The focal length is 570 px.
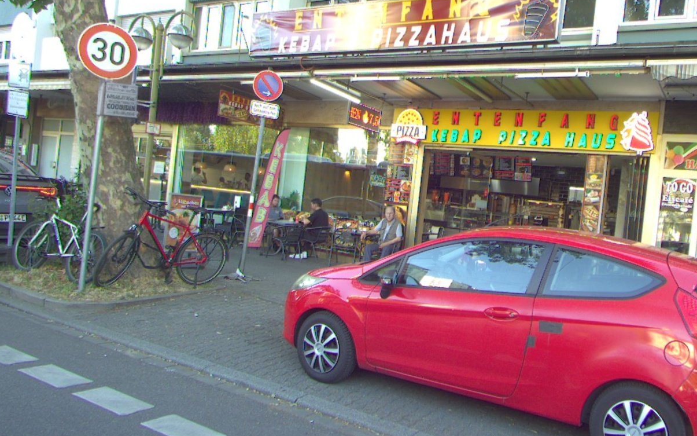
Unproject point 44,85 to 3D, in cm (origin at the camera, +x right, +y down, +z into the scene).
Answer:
(-741, -314, 1521)

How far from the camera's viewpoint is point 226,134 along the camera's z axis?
17944 mm

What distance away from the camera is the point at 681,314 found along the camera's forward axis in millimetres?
3408

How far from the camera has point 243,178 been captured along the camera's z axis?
2275cm

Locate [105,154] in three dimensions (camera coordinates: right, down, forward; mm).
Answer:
(-2864, -728, 7277)

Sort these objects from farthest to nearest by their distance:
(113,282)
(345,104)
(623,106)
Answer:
(345,104) > (623,106) > (113,282)

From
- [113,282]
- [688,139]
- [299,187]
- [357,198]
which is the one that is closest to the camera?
[113,282]

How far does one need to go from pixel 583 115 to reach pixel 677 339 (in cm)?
655

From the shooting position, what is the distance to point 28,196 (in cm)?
815

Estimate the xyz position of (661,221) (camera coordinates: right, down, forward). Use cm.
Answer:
(492, 5, 843)

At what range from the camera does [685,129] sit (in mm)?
8208

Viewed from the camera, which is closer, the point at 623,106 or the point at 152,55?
the point at 623,106

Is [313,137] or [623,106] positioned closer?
[623,106]

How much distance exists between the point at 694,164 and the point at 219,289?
23.6 ft

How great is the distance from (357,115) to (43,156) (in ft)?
44.9

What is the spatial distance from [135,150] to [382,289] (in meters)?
4.60

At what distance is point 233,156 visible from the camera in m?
22.7

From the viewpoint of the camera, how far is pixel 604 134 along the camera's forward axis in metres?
8.92

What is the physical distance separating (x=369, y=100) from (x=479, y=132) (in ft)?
8.45

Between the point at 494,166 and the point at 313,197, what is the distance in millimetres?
4421

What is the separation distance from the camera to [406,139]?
440 inches

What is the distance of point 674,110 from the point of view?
8.30 metres

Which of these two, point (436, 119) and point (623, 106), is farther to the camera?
point (436, 119)
